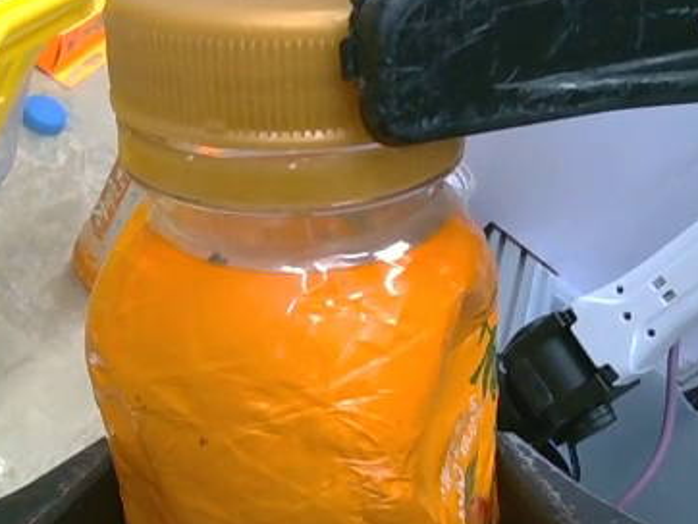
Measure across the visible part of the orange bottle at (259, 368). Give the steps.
True size ≈ 5.1 cm
Edge pixels: (94, 389), (494, 339)
Size in pixels = sqrt((494 - 94)^2 + (389 - 339)^2) = 403 px
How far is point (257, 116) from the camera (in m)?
0.070
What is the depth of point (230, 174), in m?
0.074
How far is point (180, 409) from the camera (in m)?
0.084
